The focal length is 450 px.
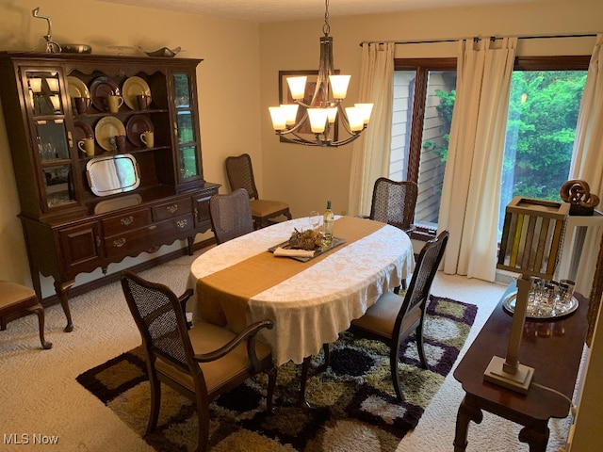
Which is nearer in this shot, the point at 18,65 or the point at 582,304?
the point at 582,304

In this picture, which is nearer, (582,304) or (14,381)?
(582,304)

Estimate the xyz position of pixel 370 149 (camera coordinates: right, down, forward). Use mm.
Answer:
(701, -777, 4527)

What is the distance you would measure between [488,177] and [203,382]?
3040 mm

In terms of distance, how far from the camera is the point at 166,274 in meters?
4.32

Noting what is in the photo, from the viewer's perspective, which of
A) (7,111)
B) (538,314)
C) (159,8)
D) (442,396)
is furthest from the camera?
(159,8)

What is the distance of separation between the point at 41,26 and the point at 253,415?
313cm

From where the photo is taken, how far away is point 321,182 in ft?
16.7

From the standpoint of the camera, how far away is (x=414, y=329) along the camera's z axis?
2.73 m

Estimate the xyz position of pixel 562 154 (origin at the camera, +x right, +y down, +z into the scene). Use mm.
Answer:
(2225, -607, 3820)

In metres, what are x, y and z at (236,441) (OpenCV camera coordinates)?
(-0.34, 1.13, 2.34)

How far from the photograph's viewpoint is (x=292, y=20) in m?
4.72

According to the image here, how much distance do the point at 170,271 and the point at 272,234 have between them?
1642mm

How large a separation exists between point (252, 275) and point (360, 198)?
2382 millimetres

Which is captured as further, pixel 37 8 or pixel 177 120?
pixel 177 120

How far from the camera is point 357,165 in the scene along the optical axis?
15.3 ft

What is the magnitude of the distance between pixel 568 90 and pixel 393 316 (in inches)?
100

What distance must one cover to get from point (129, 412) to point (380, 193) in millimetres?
2521

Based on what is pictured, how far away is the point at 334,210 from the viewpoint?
16.7 feet

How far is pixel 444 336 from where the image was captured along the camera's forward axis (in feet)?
10.8

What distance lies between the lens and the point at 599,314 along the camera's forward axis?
1.09 m

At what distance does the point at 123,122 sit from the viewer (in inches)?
157

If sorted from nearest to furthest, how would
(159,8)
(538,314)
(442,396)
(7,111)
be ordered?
(538,314) < (442,396) < (7,111) < (159,8)
